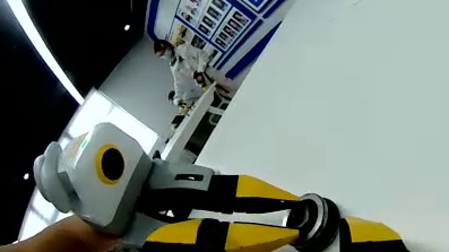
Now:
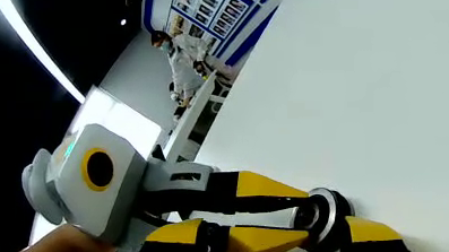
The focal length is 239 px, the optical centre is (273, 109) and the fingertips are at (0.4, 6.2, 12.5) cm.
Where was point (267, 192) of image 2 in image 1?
[264, 194]
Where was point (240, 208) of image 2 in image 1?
[237, 209]
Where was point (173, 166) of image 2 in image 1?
[177, 167]
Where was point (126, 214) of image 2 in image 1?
[131, 208]
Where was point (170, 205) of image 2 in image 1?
[172, 203]
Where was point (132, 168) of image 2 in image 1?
[140, 167]
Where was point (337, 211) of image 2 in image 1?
[325, 214]
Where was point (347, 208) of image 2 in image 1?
[336, 211]
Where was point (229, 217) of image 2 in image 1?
[227, 216]
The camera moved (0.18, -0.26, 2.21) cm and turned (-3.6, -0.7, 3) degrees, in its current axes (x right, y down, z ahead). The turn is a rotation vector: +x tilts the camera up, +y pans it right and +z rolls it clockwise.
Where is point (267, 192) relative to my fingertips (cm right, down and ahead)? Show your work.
In image 1: (264, 194)
Lens distortion: small
Without the rotation = (264, 194) rotated by (3.6, 0.7, -3) degrees = (271, 178)
Shift in y = 178 - 192 = -14 px
Pixels from centre = 178 - 109 = 69 px
Depth = (focal length * move down - pixels from centre * move ahead) / shift = (239 * (-0.26) - 69 * 2.21) / (-14) = (-62.14 - 152.49) / (-14) = -214.63 / (-14) = 15.3 cm
Right of the camera ≈ -0.4 cm
Down from the camera ≈ 5.6 cm
From the fingertips = (right, down, depth) - fingertips = (-0.4, 5.6, 15.3) - (0.4, 6.2, 12.5) = (-0.8, -0.6, 2.8) cm
If I closed now, would that point be between the fingertips? no
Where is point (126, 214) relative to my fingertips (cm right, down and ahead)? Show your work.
In image 1: (131, 208)
Lens distortion: too large to triangulate
Depth ≈ 13.8 cm
Right of the camera ≈ -10.7 cm
Down from the camera ≈ 7.6 cm
From the fingertips = (right, down, depth) - fingertips = (-10.7, 7.6, 13.8) - (0.4, 6.2, 12.5) = (-11.1, 1.4, 1.3) cm
If I closed now, would that point be between the fingertips? no
